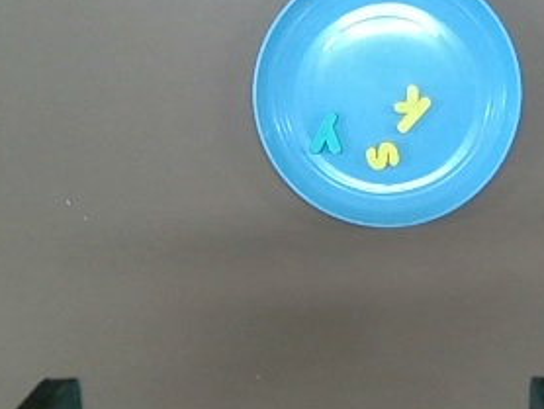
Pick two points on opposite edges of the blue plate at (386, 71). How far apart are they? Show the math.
True span ≈ 19.6 cm
Opposite edges: (255, 93), (521, 93)
Span in pixels = 521 - 255 = 266 px
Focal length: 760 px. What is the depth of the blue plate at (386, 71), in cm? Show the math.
Depth = focal length * true span / span in pixels = 760 * 19.6 / 266 = 56.0 cm
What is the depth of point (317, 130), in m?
0.577
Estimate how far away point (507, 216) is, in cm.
59.2
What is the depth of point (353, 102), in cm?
57.8
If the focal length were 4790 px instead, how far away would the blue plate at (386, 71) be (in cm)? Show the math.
Depth = focal length * true span / span in pixels = 4790 * 19.6 / 266 = 352.9 cm
